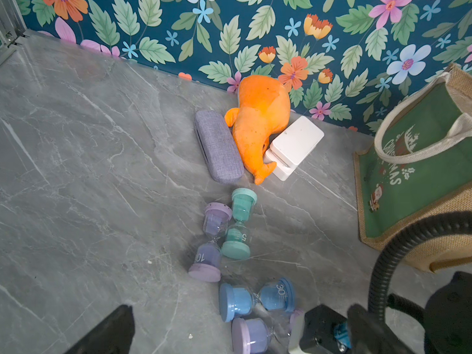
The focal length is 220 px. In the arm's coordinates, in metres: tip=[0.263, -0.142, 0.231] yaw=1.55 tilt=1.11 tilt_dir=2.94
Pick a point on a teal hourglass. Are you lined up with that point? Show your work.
Teal hourglass: pixel (239, 228)
Spot straight below the gripper: (184, 341)
Offset right in the image ≈ 0.064 m
Offset up in the image ≈ 0.143 m
Image right, in the arm's axes = (cos(yaw), sin(yaw)) = (cos(1.55), sin(1.55)) = (0.021, 1.000)
Image up, in the arm's axes = (-sin(yaw), cos(yaw)) = (-1.000, 0.021)
Move = offset right × image right + offset up × image up = 0.064 × (0.021, 1.000) + 0.143 × (-1.000, 0.021) = (-0.142, 0.067) m
New position = tip + move = (0.263, -0.142) + (-0.142, 0.067) = (0.121, -0.075) m
Length of the move = √((-0.142)² + 0.067²) = 0.157 m
Lined up (within 0.02 m)? 0.157 ≥ 0.02, so no
